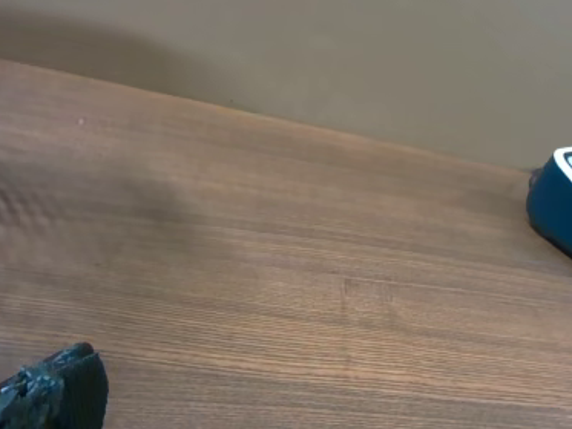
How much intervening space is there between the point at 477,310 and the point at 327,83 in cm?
33.2

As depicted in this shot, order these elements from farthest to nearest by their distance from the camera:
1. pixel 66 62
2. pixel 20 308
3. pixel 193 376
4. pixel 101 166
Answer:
1. pixel 66 62
2. pixel 101 166
3. pixel 20 308
4. pixel 193 376

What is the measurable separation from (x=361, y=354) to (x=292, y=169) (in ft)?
0.777

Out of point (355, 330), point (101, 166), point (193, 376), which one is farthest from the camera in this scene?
point (101, 166)

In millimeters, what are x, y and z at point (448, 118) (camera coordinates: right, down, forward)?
(207, -122, 607)

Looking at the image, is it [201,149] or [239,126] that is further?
[239,126]

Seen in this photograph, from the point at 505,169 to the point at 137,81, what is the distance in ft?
1.551

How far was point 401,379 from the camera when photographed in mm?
313

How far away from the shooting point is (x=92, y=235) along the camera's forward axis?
0.376 meters

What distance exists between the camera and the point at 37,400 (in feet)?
0.266

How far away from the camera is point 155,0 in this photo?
55.5 centimetres

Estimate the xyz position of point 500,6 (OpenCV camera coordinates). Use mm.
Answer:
(243, -236, 525)

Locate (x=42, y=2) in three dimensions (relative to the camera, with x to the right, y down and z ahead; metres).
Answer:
(-0.256, -0.227, 0.566)

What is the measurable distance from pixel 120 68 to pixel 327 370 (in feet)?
1.471

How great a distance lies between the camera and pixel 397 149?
2.008 feet

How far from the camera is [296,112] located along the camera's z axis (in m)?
0.618

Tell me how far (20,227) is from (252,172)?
0.198 m

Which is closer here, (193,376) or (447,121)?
(193,376)

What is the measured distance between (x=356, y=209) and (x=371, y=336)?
16.1cm

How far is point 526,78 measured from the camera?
1.870 feet

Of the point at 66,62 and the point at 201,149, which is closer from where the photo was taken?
the point at 201,149

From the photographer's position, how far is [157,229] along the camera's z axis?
395 mm

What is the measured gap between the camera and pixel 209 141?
52.7 cm
